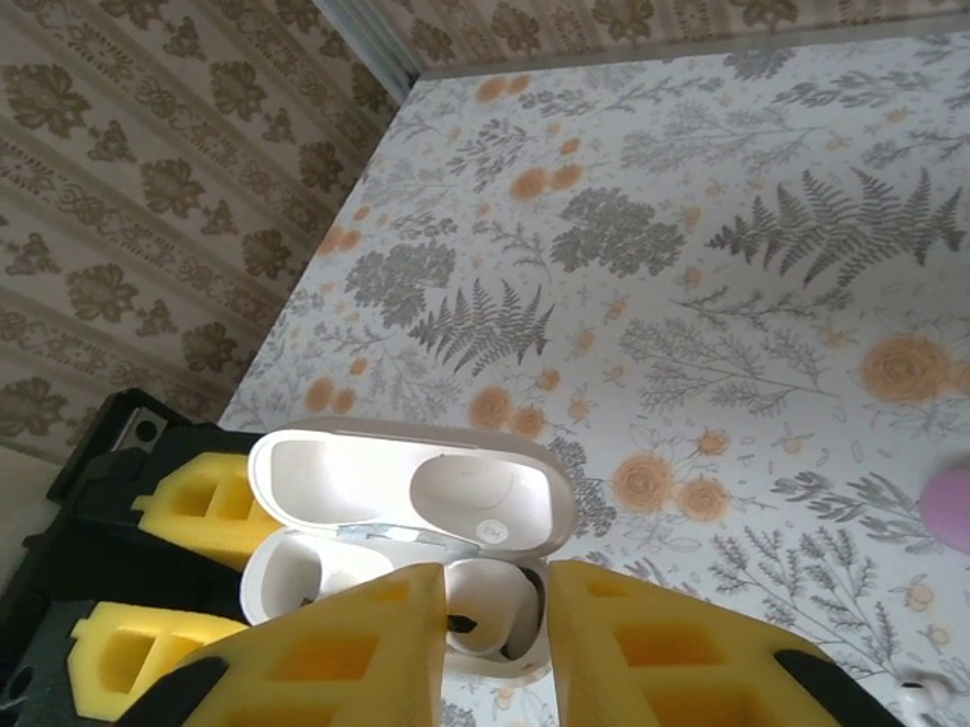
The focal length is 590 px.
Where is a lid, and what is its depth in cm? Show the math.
Position in the image: (331, 476)
Endpoints: (249, 467), (575, 503)
Apparent span = √((575 − 249)² + (503 − 467)²) = 328 px
Actual span ≈ 5.9 cm
Depth = focal length × actual span / apparent span = 590 × 5.9 / 328 = 10.6 cm
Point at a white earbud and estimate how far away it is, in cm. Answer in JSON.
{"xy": [925, 695], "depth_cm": 28.6}
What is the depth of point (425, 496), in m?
0.103
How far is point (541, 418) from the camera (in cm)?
47.0
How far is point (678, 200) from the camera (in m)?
0.491
